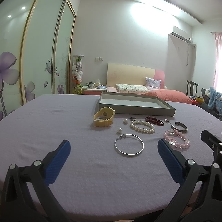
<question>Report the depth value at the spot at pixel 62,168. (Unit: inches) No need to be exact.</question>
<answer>6 inches from the camera.</answer>
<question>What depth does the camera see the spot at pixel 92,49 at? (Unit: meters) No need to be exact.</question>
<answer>Close to 2.07 meters.</answer>
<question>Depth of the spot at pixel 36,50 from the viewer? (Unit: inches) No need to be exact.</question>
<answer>33 inches, roughly.</answer>
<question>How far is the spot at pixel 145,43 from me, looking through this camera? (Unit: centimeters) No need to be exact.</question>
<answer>I'd estimate 209 centimeters.</answer>
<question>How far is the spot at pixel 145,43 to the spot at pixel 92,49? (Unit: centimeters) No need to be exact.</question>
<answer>Somewhere around 130 centimeters.</answer>
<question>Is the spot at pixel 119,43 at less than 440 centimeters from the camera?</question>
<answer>yes</answer>
